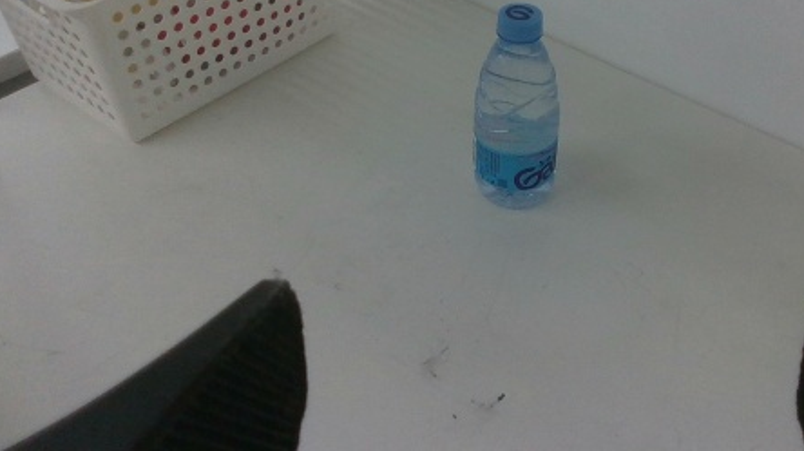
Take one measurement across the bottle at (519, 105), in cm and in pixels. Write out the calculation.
Real size ≈ 6.1 cm
Endpoints: (475, 105), (558, 105)
Size in the image = 558 - 475 = 83 px
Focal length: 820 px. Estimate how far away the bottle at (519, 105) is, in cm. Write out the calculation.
Depth = focal length · real size / size in the image = 820 · 6.1 / 83 = 60.3 cm
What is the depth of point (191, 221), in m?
0.612
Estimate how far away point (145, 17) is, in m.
0.613
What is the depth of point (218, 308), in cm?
55.2
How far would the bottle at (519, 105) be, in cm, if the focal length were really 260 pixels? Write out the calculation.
Depth = focal length · real size / size in the image = 260 · 6.1 / 83 = 19.1 cm
